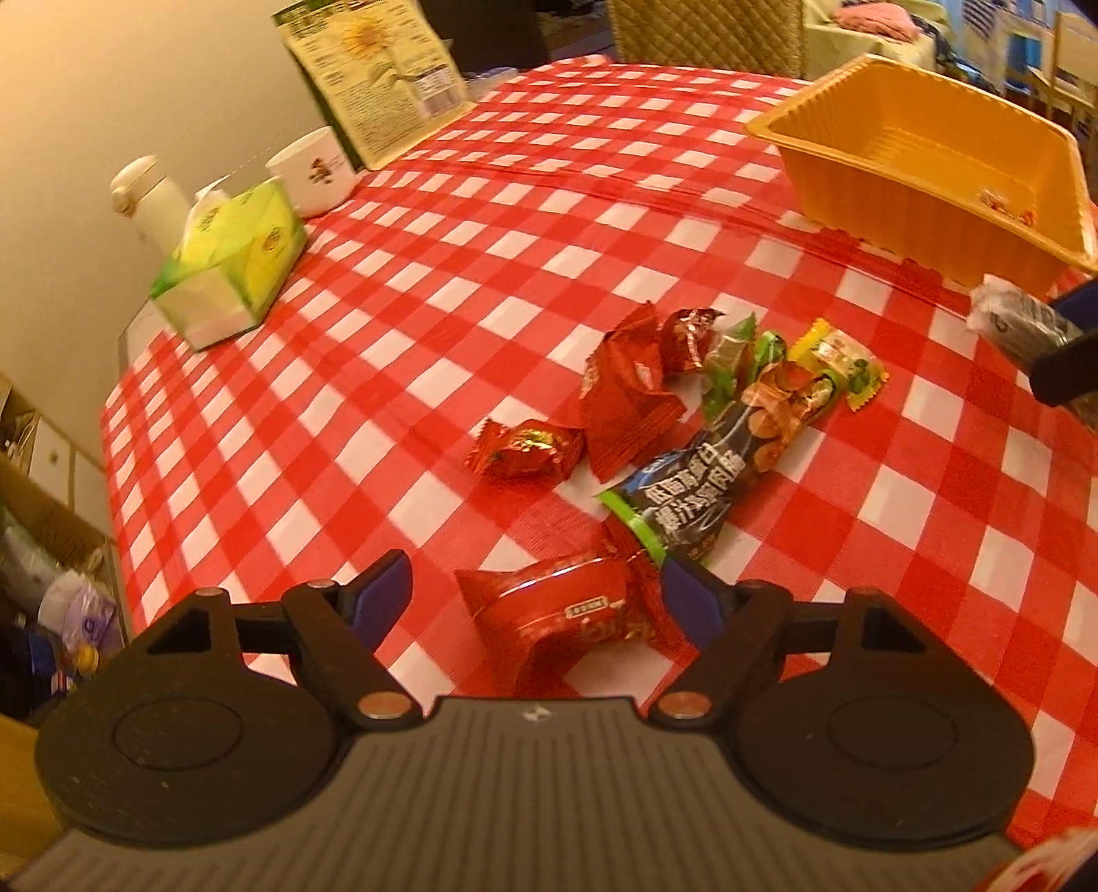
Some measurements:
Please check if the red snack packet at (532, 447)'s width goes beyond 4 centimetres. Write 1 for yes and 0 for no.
0
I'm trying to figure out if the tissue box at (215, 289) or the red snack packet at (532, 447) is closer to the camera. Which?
Should be the red snack packet.
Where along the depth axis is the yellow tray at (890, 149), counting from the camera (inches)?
About 11.9 inches.
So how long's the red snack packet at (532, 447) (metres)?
Somewhere around 0.046 metres.
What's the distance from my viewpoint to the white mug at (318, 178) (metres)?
Maybe 0.466 metres.
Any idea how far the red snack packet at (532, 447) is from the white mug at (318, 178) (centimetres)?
Estimated: 44.9 centimetres.
